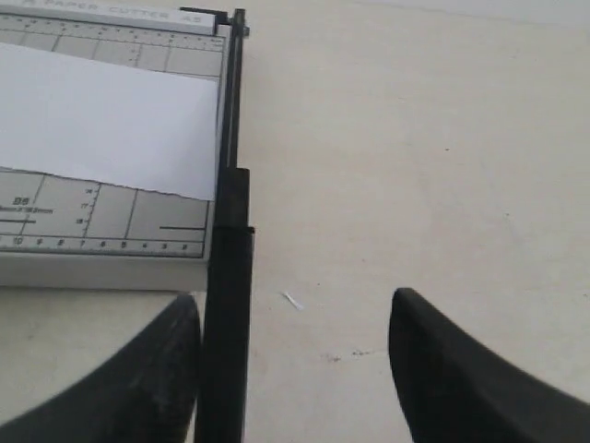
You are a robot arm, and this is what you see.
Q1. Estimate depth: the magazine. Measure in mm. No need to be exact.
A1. magazine not visible

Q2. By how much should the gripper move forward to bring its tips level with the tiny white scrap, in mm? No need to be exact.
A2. 135

